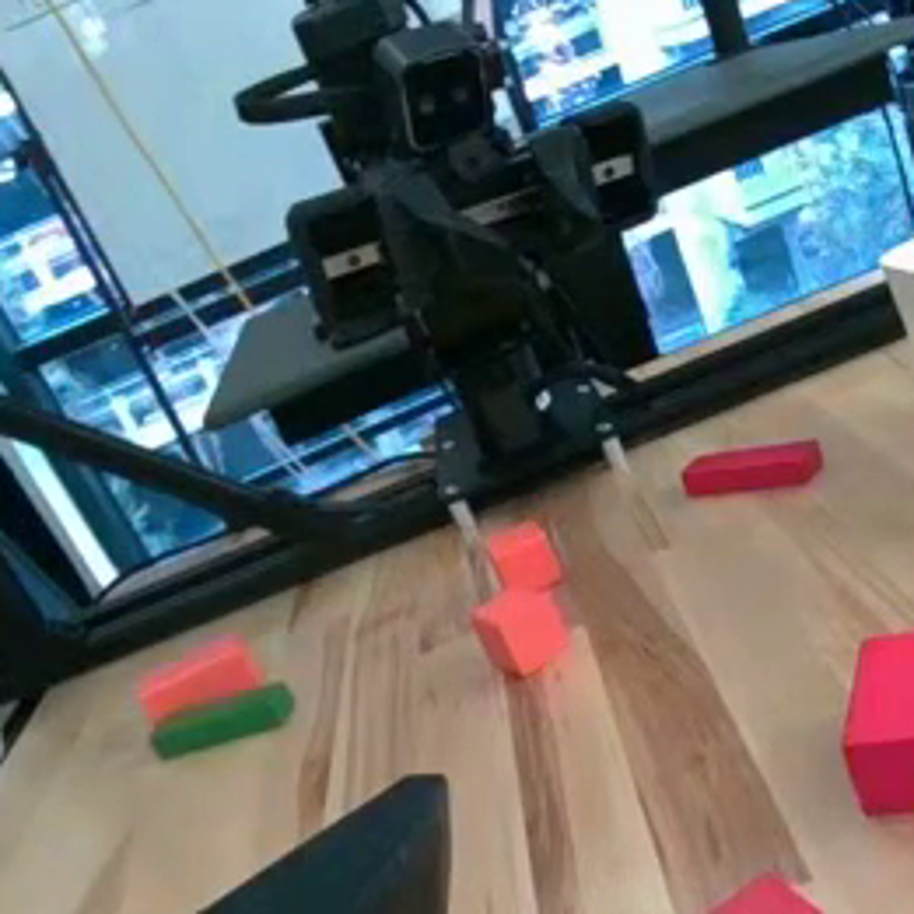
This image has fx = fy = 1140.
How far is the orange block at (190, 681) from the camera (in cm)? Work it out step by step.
Actual size ≈ 6.2 cm
Edges: (140, 699), (252, 659)
Size in pixels = √((252 − 140)² + (699 − 659)²) = 119 px
Depth = focal length × actual size ÷ size in pixels = 1140 × 6.2 ÷ 119 = 59.4 cm
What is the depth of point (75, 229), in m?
3.224
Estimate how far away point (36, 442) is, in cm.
71.5
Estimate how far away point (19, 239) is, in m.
3.313
